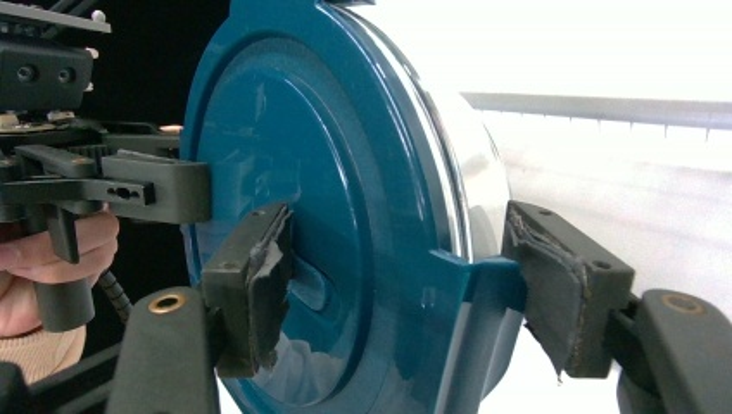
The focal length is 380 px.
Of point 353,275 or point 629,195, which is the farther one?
point 629,195

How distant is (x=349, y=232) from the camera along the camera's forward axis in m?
0.082

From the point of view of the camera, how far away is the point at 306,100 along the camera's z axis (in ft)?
0.311

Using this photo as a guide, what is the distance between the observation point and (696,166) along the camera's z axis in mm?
293

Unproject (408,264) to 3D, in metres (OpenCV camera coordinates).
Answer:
(0.009, 0.011, 0.073)

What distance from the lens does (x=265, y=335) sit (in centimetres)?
7.2

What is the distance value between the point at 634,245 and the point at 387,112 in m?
0.294

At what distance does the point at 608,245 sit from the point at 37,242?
0.363m

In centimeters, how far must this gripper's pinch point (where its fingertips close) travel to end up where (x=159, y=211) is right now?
9.5

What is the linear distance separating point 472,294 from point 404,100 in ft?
0.130

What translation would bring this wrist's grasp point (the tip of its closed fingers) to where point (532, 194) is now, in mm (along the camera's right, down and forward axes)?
(150, -21, 241)

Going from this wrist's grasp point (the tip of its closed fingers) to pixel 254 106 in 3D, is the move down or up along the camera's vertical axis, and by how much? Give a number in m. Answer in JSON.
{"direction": "up", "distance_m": 0.039}

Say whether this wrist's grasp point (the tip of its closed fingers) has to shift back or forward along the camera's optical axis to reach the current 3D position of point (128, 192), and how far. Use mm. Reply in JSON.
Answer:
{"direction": "forward", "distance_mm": 28}

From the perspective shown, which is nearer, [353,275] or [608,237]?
[353,275]

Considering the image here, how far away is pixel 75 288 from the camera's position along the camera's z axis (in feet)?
0.631

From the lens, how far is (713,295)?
24.2 centimetres

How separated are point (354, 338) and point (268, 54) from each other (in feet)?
0.270

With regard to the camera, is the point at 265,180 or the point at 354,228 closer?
the point at 354,228

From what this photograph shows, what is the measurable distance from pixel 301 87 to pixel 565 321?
8.0 centimetres

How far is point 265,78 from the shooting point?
10.8cm

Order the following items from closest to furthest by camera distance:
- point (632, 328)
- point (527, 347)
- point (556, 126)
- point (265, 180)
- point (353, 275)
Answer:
point (632, 328) → point (353, 275) → point (265, 180) → point (527, 347) → point (556, 126)

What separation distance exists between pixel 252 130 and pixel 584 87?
36.2cm

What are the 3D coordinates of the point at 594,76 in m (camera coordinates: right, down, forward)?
(0.218, -0.124, 0.352)

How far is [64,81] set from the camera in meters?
0.185

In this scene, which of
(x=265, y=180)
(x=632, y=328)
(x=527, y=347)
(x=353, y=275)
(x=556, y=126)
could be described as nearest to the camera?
(x=632, y=328)

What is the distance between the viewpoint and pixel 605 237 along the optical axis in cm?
29.8

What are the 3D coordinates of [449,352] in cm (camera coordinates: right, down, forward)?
(1.6, 2.7, 6.9)
